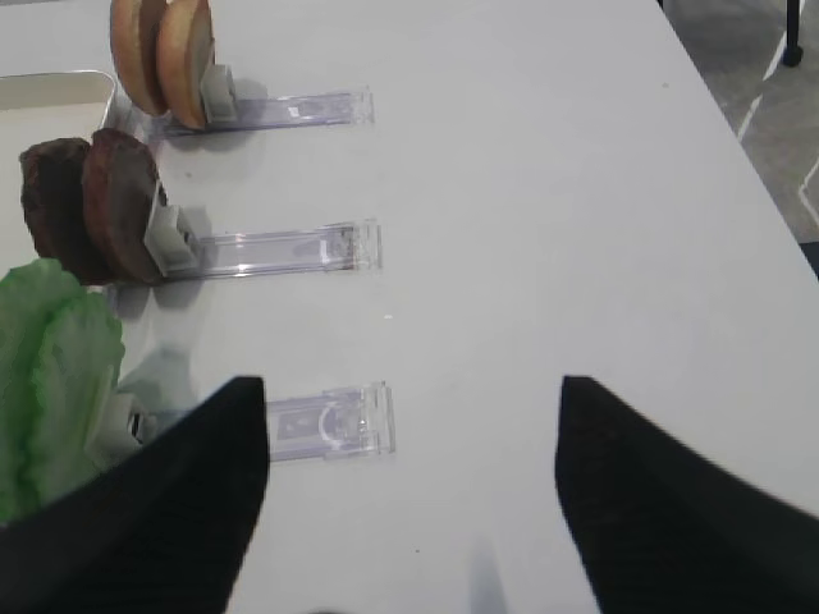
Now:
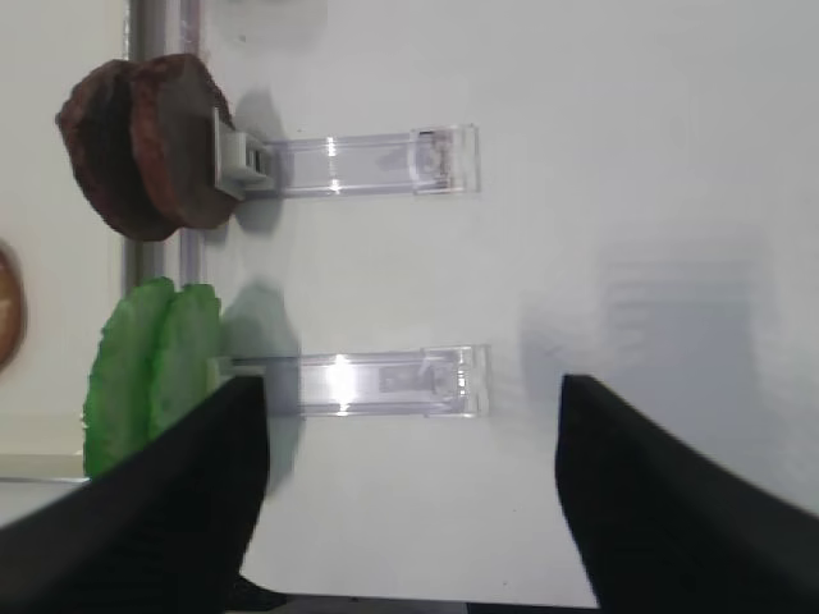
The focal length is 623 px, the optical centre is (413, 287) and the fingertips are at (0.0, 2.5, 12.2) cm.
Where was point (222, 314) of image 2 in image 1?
[122, 374]
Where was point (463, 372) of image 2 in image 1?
[365, 410]
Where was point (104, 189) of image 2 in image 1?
[45, 210]
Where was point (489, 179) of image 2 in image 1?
[390, 258]
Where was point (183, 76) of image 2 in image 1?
[136, 150]
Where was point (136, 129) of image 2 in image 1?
[89, 161]
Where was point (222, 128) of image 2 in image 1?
[159, 203]
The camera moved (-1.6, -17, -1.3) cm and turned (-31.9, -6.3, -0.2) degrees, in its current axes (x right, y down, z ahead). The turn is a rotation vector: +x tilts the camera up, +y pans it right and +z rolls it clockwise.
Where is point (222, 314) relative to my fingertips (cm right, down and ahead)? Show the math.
Same point in image 1: (122, 374)
Lens distortion: small
Without the rotation = (122, 374) rotated by (31.9, 6.3, 0.2) degrees = (183, 13)
Shift in y = 13 - 314 = -301 px
Pixels from centre = 13 - 287 = -274 px
Depth = (focal length * move down - pixels from centre * move ahead) / shift = (623 * (-17) - (-274) * (-1.3)) / (-301) = (-10591 - 356.2) / (-301) = -10947.2 / (-301) = 36.4 cm
Right of the camera = (x - centre x) * depth / focal length = (222 - 413) * 36.4 / 623 = -11.2 cm
Down from the camera = (y - centre y) * depth / focal length = (314 - 287) * 36.4 / 623 = 1.6 cm
Offset = (right, down, depth) - fingertips = (-11.2, 1.6, 36.4) - (0.0, 2.5, 12.2) = (-11.2, -0.9, 24.2) cm
Would closing now pinch that exact spot? no
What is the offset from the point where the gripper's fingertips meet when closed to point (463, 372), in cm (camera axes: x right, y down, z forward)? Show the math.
Same point in image 1: (365, 410)
Lens distortion: small
Without the rotation = (365, 410) rotated by (31.9, 6.3, 0.2) degrees = (435, 51)
Shift in y = 51 - 372 = -321 px
Pixels from centre = 51 - 287 = -236 px
Depth = (focal length * move down - pixels from centre * move ahead) / shift = (623 * (-17) - (-236) * (-1.3)) / (-321) = (-10591 - 306.8) / (-321) = -10897.8 / (-321) = 33.9 cm
Right of the camera = (x - centre x) * depth / focal length = (463 - 413) * 33.9 / 623 = 2.7 cm
Down from the camera = (y - centre y) * depth / focal length = (372 - 287) * 33.9 / 623 = 4.6 cm
Offset = (right, down, depth) - fingertips = (2.7, 4.6, 33.9) - (0.0, 2.5, 12.2) = (2.7, 2.1, 21.7) cm
Would closing now pinch that exact spot? no
